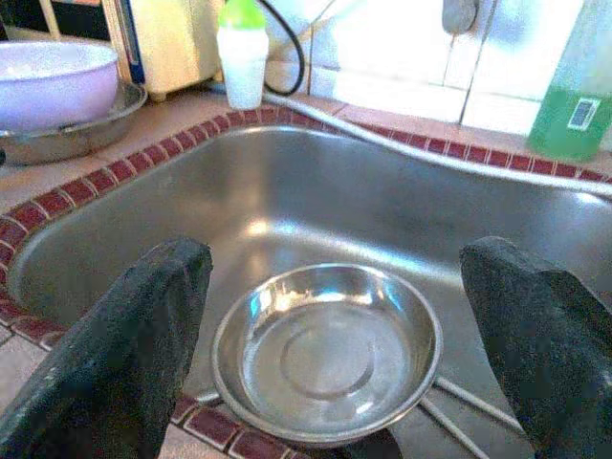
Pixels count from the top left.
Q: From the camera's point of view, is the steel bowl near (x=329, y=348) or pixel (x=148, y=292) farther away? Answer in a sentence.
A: Of the pair pixel (x=148, y=292) and the steel bowl near (x=329, y=348), the one farther out is the steel bowl near (x=329, y=348).
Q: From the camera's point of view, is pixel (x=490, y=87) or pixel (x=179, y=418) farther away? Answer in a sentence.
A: Of the pair pixel (x=179, y=418) and pixel (x=490, y=87), the one farther out is pixel (x=490, y=87).
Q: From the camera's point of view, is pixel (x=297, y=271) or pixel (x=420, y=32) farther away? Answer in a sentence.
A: Of the pair pixel (x=420, y=32) and pixel (x=297, y=271), the one farther out is pixel (x=420, y=32).
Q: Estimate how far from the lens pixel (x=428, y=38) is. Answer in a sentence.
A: In camera coordinates, pixel (x=428, y=38) has a depth of 418 millimeters.
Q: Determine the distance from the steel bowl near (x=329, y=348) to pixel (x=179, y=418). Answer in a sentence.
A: The vector from the steel bowl near (x=329, y=348) to pixel (x=179, y=418) has a length of 167 millimeters.
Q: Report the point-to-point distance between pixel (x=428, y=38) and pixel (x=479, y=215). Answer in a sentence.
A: A string stretched from pixel (x=428, y=38) to pixel (x=479, y=215) would measure 203 millimeters.
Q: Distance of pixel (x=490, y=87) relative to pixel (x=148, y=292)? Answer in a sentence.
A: In the real scene, pixel (x=148, y=292) and pixel (x=490, y=87) are separated by 446 millimeters, point to point.
